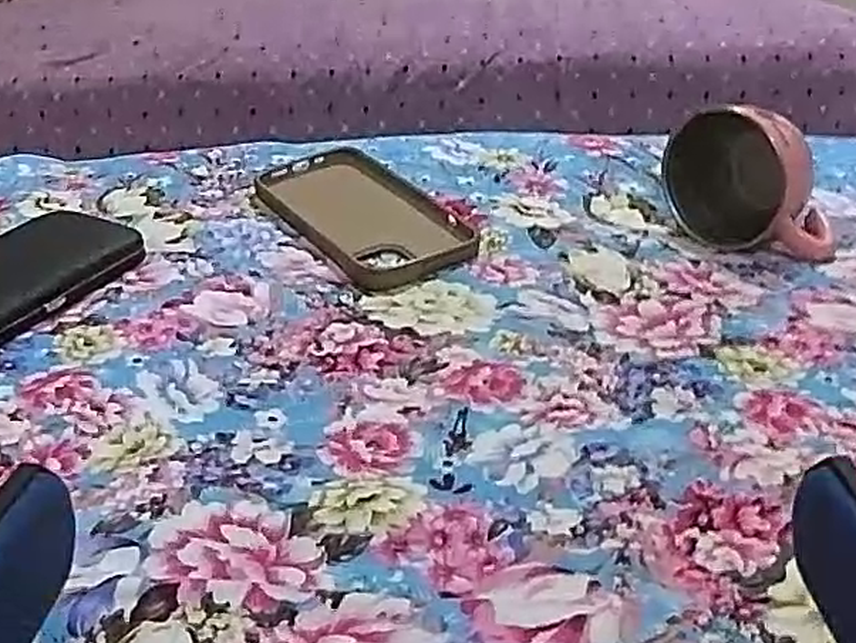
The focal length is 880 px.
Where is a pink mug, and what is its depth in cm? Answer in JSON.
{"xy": [744, 179], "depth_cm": 46.1}
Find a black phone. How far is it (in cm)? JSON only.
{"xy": [3, 290], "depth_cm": 41.1}
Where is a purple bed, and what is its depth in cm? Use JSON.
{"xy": [316, 46], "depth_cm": 116.3}
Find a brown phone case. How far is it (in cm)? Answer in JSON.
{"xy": [364, 221], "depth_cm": 50.8}
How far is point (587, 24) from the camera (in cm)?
119.9
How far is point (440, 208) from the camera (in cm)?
50.7
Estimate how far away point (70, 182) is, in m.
0.57
